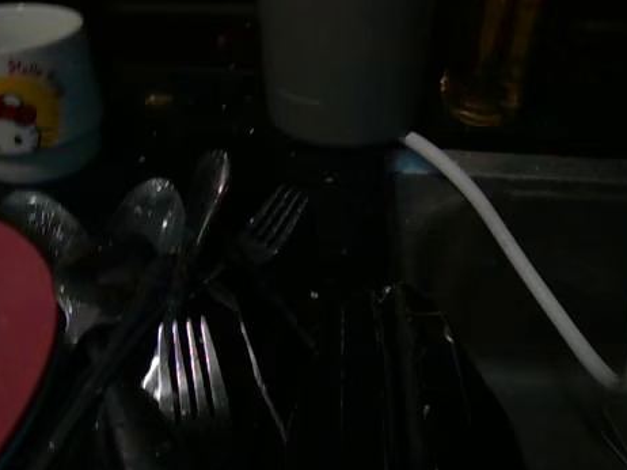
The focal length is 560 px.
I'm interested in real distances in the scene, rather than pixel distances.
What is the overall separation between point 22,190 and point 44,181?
0.013 metres

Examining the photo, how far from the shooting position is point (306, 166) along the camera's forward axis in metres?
0.358

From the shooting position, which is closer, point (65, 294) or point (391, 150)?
point (65, 294)

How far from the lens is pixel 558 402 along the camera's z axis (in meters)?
0.475

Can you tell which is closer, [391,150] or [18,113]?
[18,113]

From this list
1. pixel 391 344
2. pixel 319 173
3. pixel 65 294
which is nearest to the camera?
pixel 391 344

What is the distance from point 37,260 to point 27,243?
0.013 metres

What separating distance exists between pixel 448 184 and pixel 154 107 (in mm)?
222

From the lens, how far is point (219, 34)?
45.0 cm

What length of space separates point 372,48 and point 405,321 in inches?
10.93

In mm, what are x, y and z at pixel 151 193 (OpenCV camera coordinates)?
(-84, -22, 290)

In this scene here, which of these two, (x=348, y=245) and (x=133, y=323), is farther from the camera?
(x=348, y=245)

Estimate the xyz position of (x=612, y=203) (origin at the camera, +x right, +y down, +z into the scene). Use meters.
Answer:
(0.218, -0.023, 0.389)

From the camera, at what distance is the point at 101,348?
221 mm

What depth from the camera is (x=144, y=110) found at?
16.02 inches

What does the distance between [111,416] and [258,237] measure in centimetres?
11.4

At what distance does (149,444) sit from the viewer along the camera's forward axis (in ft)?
0.617

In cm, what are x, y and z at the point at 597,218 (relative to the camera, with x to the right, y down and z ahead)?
(21.0, -1.3, 39.6)

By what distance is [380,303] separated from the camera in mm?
91

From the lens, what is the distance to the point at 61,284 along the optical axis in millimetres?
242

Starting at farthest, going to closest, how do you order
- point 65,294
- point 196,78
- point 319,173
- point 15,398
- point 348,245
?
1. point 196,78
2. point 319,173
3. point 348,245
4. point 65,294
5. point 15,398

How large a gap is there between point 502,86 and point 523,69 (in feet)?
0.058

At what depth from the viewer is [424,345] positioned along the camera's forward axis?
0.082 m
